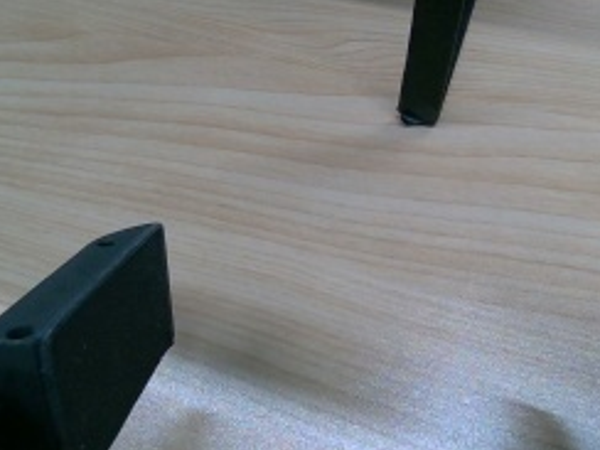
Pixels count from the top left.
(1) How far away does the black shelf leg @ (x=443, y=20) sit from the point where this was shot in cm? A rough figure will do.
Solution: 18
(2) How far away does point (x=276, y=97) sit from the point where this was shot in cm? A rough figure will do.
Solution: 23
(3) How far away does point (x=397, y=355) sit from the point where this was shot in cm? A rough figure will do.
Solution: 15
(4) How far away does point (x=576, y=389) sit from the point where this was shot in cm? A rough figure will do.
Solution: 14
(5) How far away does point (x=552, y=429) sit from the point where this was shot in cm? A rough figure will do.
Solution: 14
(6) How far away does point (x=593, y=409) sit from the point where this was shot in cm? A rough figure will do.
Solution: 14
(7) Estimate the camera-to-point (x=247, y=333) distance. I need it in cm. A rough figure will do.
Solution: 15
